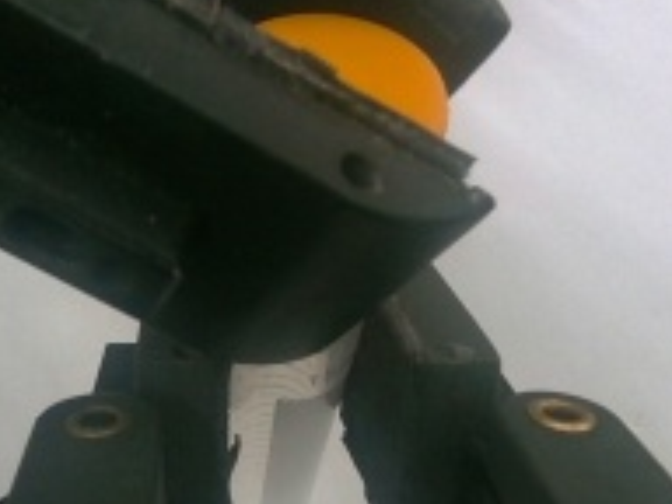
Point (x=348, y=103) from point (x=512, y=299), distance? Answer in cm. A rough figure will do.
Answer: around 15 centimeters
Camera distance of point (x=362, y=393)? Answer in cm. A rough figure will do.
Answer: around 9 centimeters
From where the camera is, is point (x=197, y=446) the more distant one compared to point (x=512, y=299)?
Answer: no
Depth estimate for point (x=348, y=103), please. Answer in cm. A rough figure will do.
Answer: around 8 centimeters
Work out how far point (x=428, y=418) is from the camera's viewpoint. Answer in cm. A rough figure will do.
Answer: around 8 centimeters
